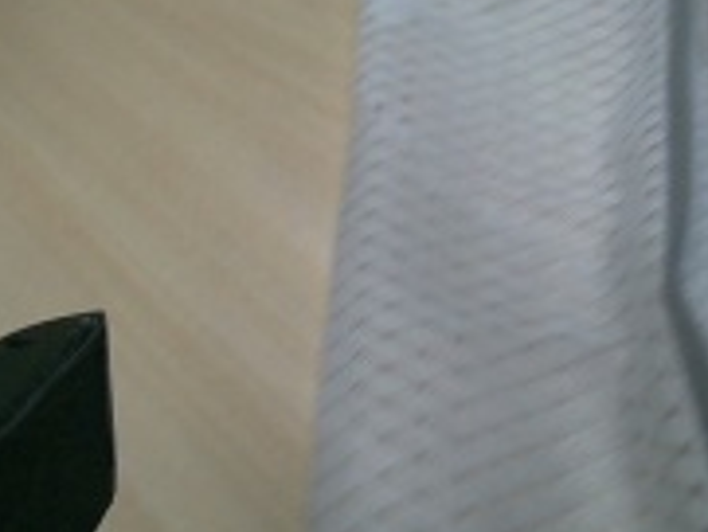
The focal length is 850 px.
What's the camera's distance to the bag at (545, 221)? around 7.2 inches
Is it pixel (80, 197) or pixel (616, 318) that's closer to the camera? pixel (616, 318)
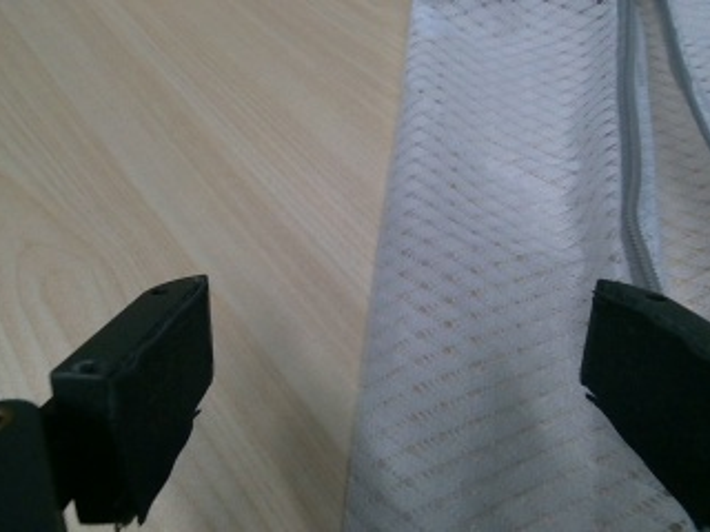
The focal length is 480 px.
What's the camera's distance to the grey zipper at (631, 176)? around 5.9 inches
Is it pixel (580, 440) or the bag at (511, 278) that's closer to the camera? pixel (580, 440)
